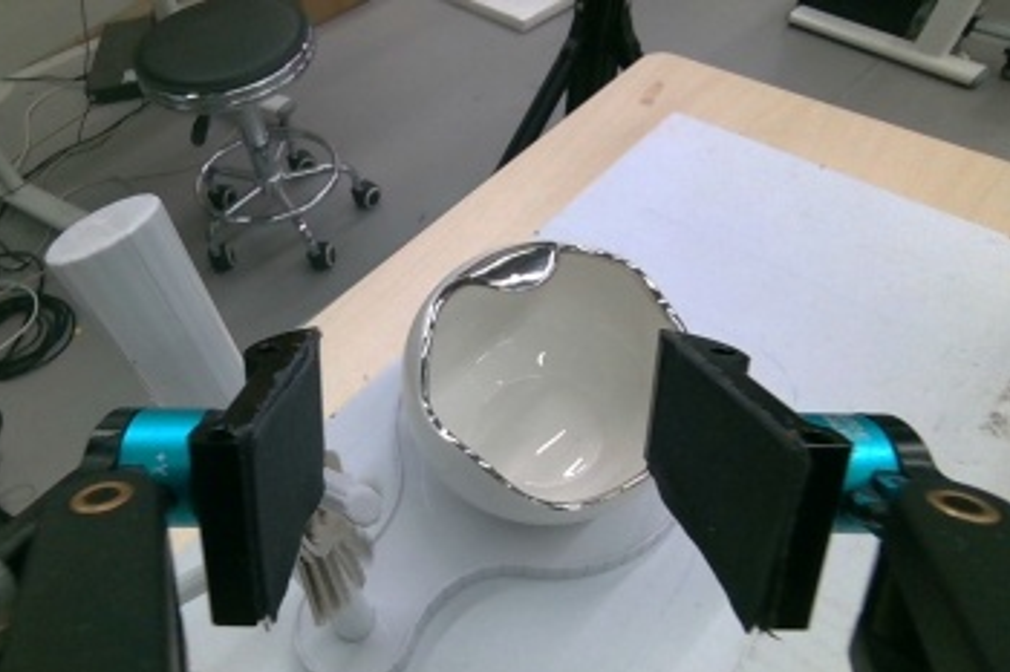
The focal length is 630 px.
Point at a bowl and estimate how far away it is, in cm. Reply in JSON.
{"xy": [538, 396], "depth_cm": 34.5}
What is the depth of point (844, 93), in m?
1.603
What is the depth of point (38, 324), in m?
1.320
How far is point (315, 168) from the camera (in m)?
1.408
